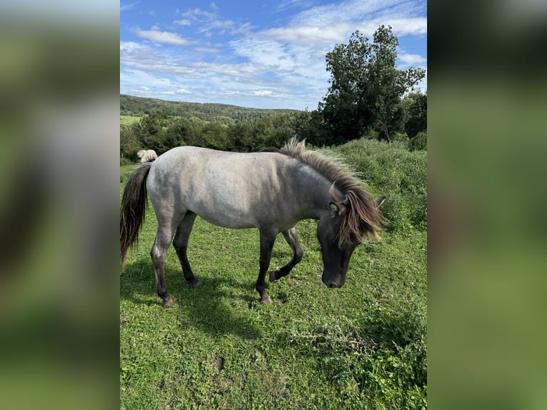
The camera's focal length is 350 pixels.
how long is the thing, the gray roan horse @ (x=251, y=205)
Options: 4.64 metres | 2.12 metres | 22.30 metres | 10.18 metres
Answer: 2.12 metres
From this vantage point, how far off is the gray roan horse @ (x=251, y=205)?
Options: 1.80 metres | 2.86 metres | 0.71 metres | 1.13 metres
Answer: 2.86 metres
